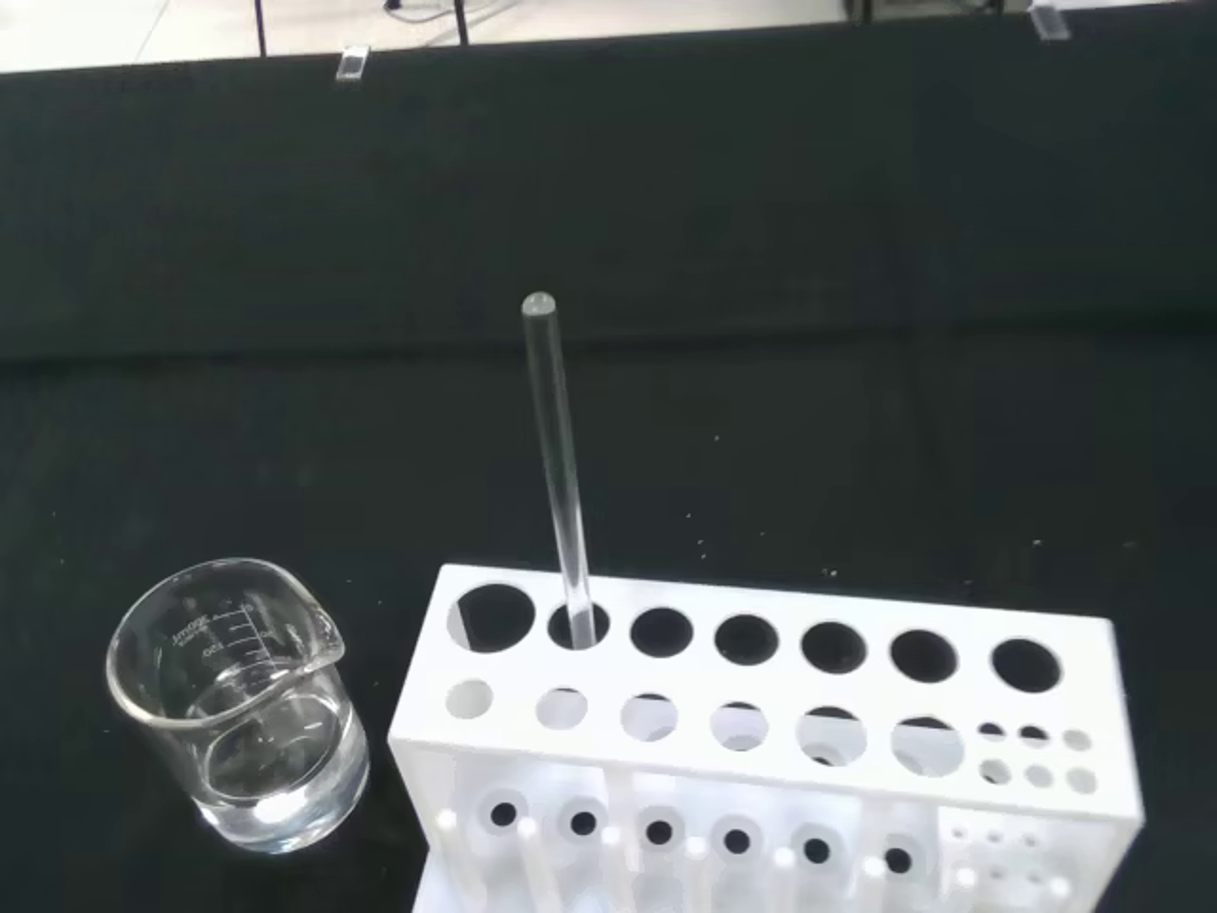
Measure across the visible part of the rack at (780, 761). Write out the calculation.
True size ≈ 22.6 cm
Edges: (388, 738), (1130, 738)
Size in the image = 1130 − 388 = 742 px
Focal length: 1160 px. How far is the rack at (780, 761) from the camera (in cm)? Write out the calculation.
Distance from the camera = focal length × true size ÷ size in the image = 1160 × 22.6 ÷ 742 = 35.3 cm
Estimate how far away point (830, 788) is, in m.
0.349
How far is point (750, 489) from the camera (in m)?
0.546
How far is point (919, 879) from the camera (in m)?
0.409
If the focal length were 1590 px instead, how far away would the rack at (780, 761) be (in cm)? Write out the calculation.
Distance from the camera = focal length × true size ÷ size in the image = 1590 × 22.6 ÷ 742 = 48.4 cm
